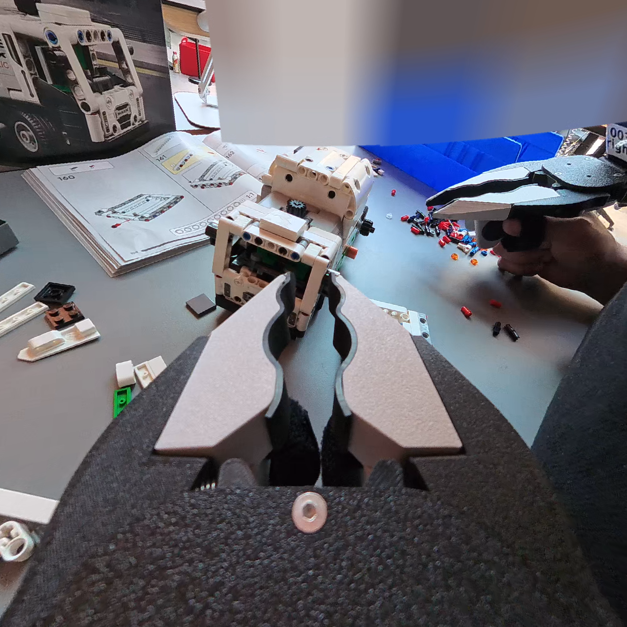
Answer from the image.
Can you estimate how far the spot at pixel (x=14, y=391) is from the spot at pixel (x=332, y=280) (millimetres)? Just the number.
179
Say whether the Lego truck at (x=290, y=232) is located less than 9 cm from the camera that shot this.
No.
